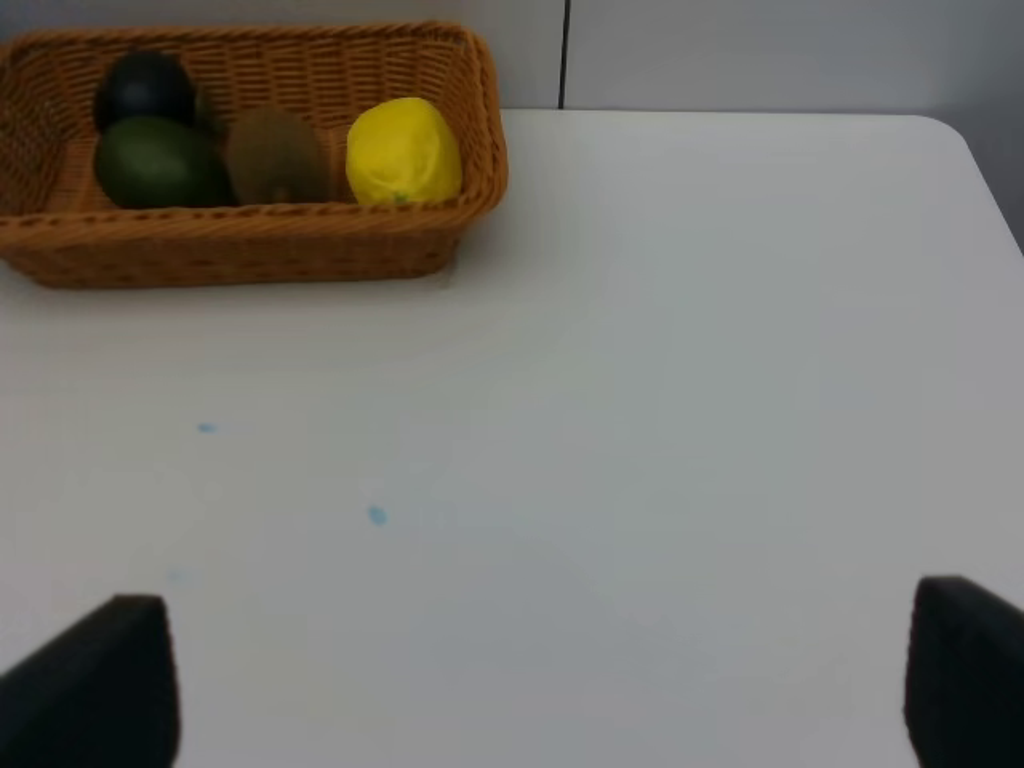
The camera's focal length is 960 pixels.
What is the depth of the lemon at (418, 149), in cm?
48.0
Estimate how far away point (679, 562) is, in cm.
38.8
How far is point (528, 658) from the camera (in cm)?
35.9
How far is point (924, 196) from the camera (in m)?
0.551
